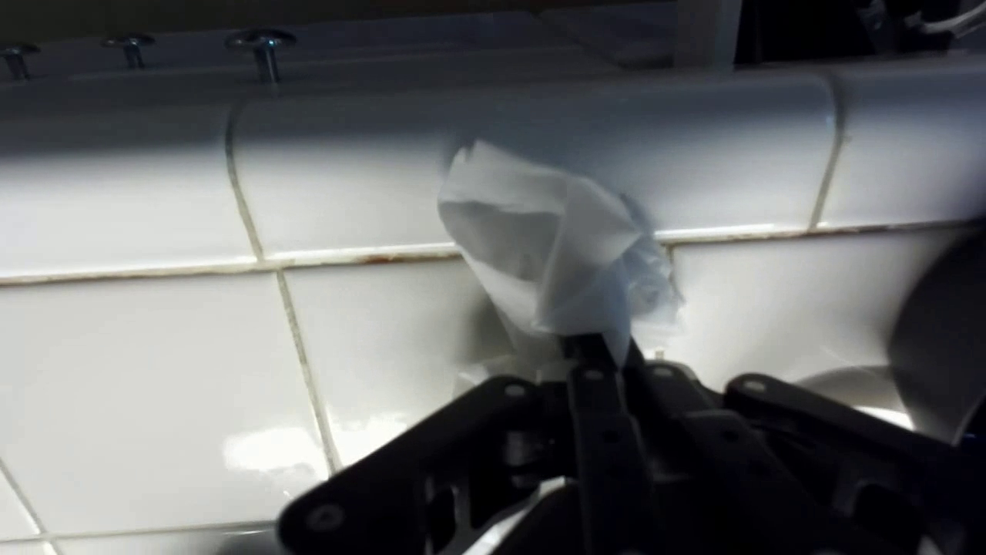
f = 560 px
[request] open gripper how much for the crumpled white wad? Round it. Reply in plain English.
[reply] About 0.05 meters across.
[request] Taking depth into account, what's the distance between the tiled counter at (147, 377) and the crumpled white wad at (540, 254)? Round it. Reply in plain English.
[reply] Best guess: 0.13 meters.
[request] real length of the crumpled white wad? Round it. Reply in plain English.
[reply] It measures roughly 0.07 meters.
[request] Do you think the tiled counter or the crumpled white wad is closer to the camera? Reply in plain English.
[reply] The crumpled white wad, by the look of it.
